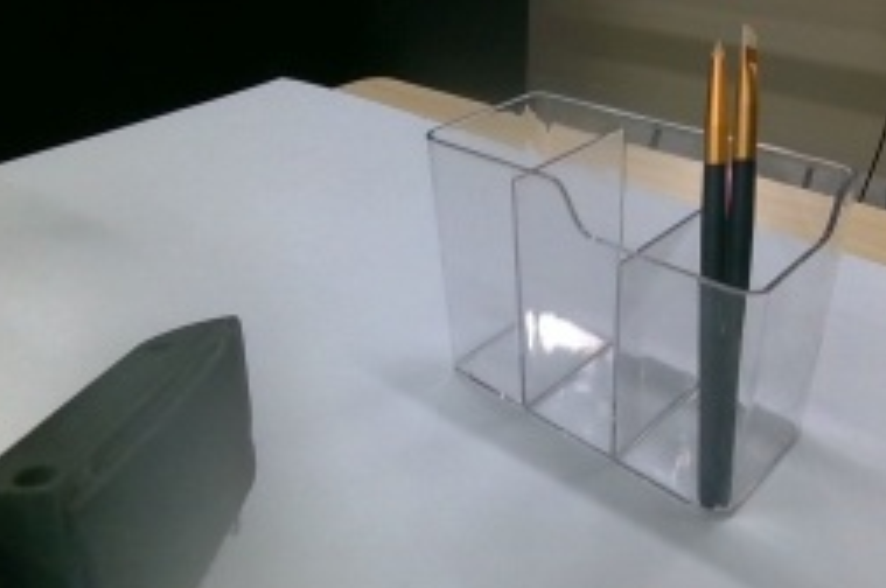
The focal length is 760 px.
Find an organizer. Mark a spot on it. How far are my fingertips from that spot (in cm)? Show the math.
Where the fingertips would meet: at (566, 347), depth ≈ 11.2 cm
Organizer: at (583, 299), depth ≈ 23.7 cm
Forward = object depth - fingertip depth = 23.7 - 11.2 = 12.5 cm
Right of the fingertips ≈ 1.5 cm
Down from the fingertips ≈ -0.8 cm
Distance = sqrt(forward^2 + right^2 + down^2) = sqrt(12.5^2 + 1.5^2 + (-0.8)^2) = 12.6 cm
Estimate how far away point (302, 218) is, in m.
0.437
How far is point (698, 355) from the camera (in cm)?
21.3
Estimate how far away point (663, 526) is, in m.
0.239
